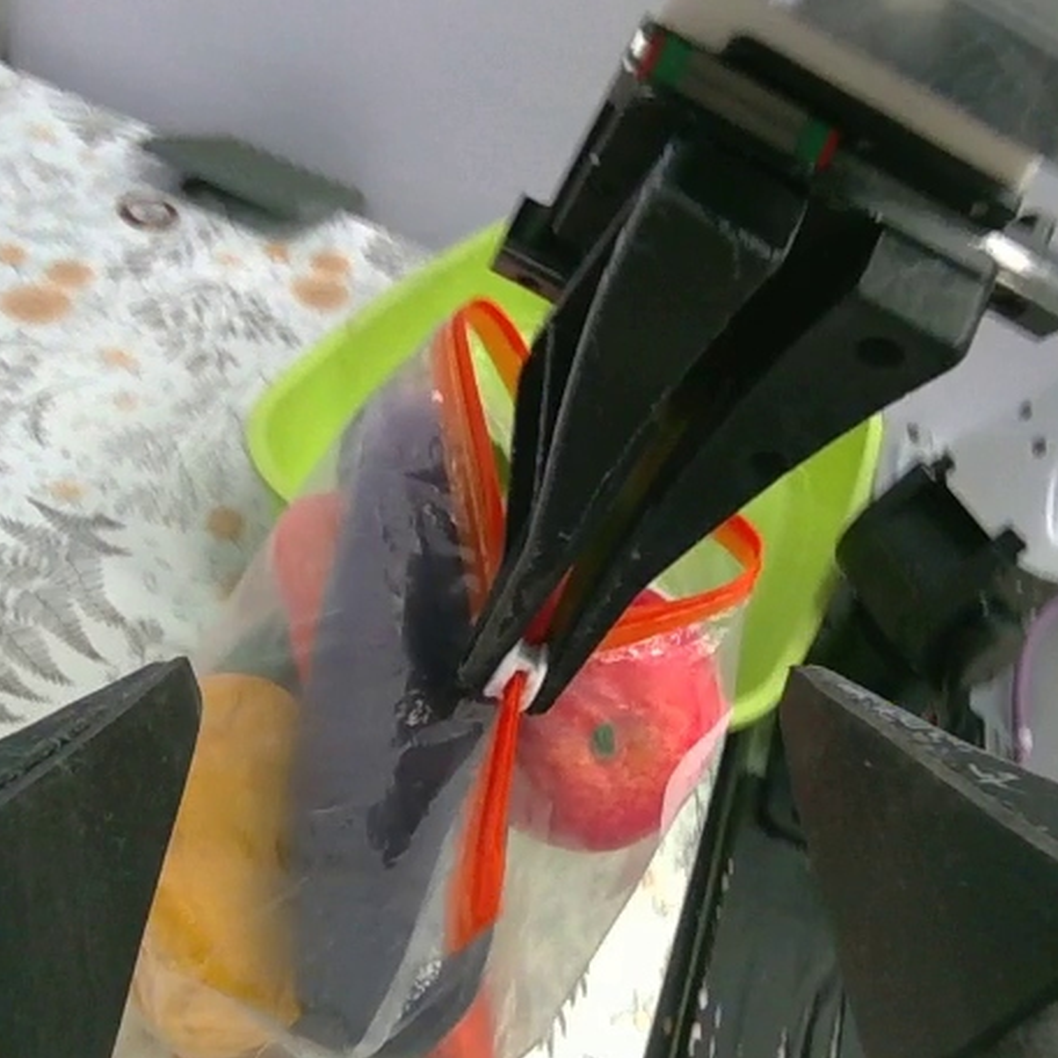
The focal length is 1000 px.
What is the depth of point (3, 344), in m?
0.57
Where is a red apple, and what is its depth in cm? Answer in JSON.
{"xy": [634, 720], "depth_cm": 24.2}
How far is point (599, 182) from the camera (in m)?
0.17
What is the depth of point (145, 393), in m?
0.57
